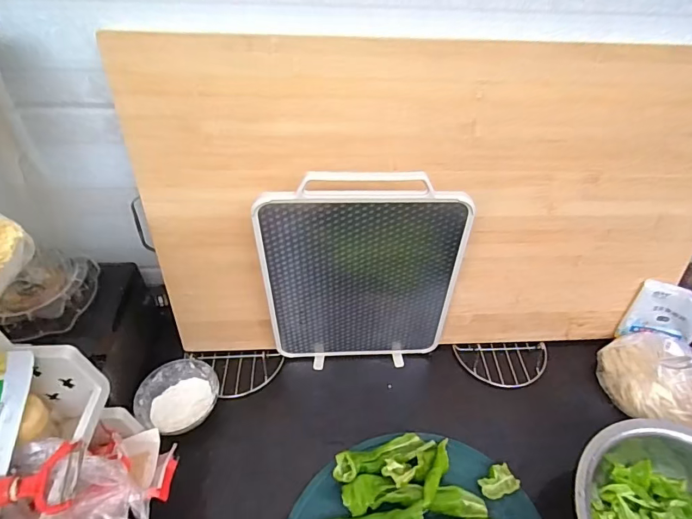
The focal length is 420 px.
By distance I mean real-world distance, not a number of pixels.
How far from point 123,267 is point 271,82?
1.261 ft

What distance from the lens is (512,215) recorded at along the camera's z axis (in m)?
0.63

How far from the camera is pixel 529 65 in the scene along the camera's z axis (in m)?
0.52

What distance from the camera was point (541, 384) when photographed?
28.75 inches

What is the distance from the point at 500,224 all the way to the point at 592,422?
38.0cm

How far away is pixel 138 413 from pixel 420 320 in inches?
18.08

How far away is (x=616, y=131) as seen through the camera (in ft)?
1.88

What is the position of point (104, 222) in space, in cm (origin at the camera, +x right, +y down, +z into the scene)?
(-39.2, -6.0, 70.8)

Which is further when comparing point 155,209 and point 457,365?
point 457,365

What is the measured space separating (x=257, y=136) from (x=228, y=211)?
0.12m

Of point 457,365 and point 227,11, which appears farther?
point 457,365

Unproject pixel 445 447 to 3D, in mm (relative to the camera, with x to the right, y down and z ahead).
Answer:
(152, 285, 632)

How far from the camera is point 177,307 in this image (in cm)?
70.2

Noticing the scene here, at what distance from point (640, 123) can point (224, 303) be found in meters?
0.69

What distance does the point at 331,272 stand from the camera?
2.025ft

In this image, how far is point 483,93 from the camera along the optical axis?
1.774 feet

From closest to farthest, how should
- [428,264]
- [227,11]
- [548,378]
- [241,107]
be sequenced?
[227,11] → [241,107] → [428,264] → [548,378]

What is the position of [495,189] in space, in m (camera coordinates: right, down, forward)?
(0.219, -0.103, 0.604)

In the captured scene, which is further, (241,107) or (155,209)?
(155,209)

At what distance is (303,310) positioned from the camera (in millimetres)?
679

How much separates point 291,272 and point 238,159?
0.17m

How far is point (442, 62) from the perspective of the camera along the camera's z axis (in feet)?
1.73

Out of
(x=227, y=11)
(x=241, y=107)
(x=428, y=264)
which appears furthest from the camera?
(x=428, y=264)
